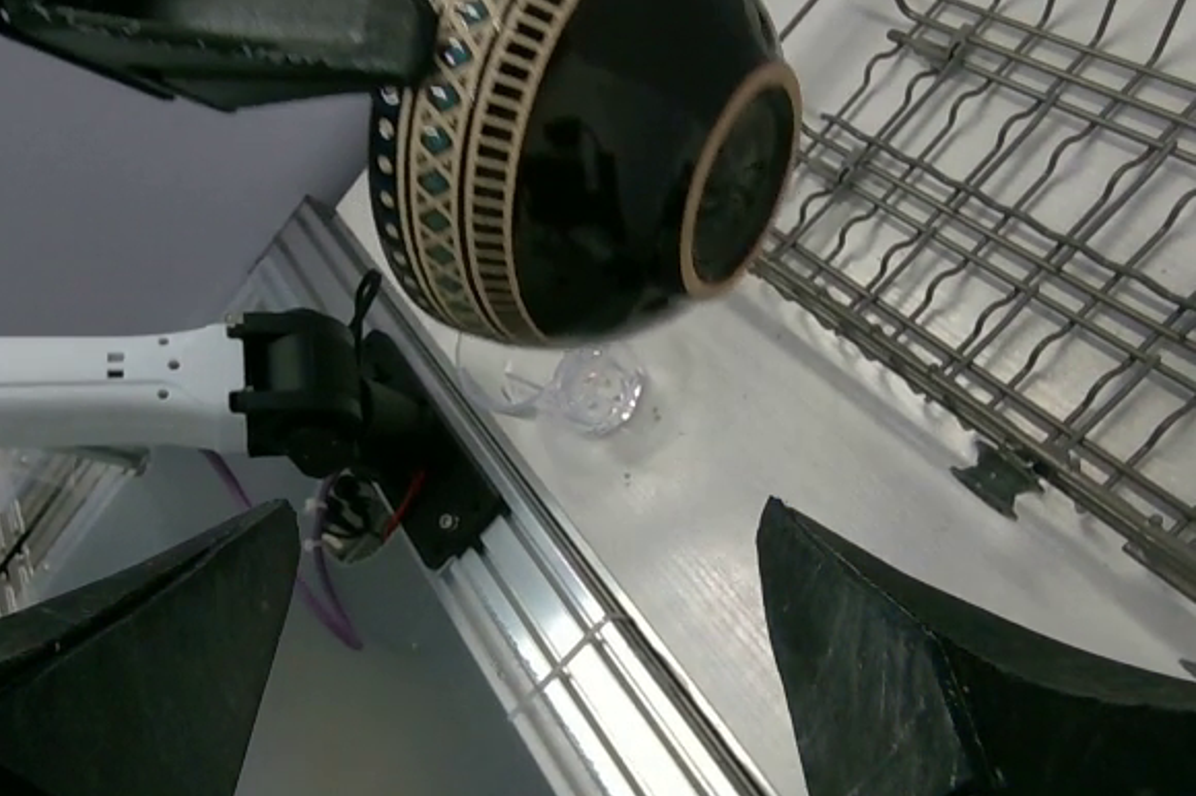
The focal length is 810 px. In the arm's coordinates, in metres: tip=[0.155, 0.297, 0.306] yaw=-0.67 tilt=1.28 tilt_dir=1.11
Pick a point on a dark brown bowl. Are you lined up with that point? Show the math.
Dark brown bowl: pixel (580, 176)
Spot straight below the gripper: (904, 637)
Gap right in the picture ≈ 0.016 m (as if seen from straight overhead; perspective puts the point's pixel left of the landing spot)
Gap up in the picture ≈ 0.065 m
Picture right, in the arm's axes = (cos(yaw), sin(yaw)) = (cos(-0.67), sin(-0.67)) = (0.784, -0.621)
Picture up, in the arm's axes = (-sin(yaw), cos(yaw)) = (0.621, 0.784)
Move = gap right · picture right + gap up · picture up = 0.016 · (0.784, -0.621) + 0.065 · (0.621, 0.784) = (0.053, 0.041) m
New position = tip + move = (0.155, 0.297) + (0.053, 0.041) = (0.208, 0.338) m
Distance to move = √(0.053² + 0.041²) = 0.067 m
Lined up (within 0.02 m)? 0.067 ≥ 0.02, so no
